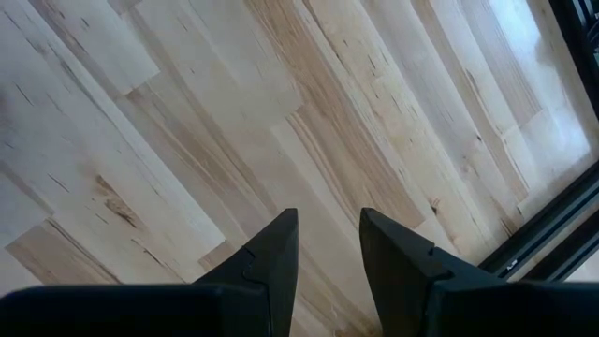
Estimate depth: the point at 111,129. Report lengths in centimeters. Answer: 24.0 cm.
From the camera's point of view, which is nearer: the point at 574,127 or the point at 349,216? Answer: The point at 349,216.
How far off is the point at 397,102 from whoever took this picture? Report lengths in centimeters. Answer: 29.4 cm.
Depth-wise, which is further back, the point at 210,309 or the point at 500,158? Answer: The point at 500,158.
